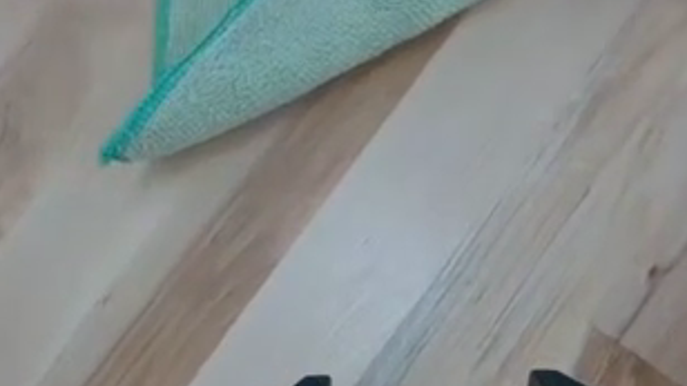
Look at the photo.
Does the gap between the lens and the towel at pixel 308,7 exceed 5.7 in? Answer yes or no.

yes

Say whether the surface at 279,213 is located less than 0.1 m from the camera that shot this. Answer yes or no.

no

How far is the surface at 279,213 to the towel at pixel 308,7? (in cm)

Around 7.1 cm, point to point.

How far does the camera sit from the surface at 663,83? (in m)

That's 0.226 m.

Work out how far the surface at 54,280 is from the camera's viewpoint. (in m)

The camera is 0.249 m from the surface at 54,280.

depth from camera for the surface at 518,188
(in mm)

Depth: 226 mm.

